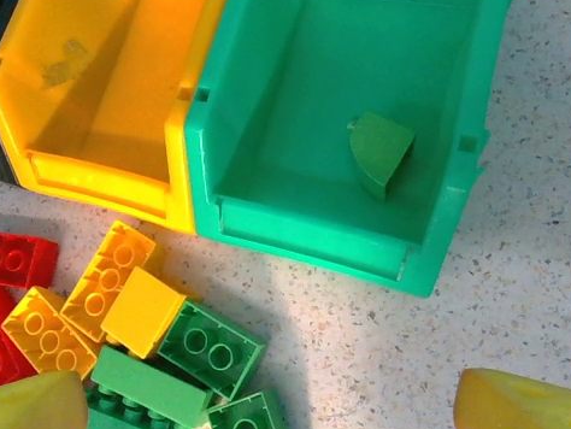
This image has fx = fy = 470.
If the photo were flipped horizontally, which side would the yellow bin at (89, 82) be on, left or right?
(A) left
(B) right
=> B
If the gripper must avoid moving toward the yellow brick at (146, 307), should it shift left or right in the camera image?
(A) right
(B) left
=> A
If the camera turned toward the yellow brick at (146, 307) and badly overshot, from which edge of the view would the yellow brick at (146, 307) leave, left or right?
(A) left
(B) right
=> B
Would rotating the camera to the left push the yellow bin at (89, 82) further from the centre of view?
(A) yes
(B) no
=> B
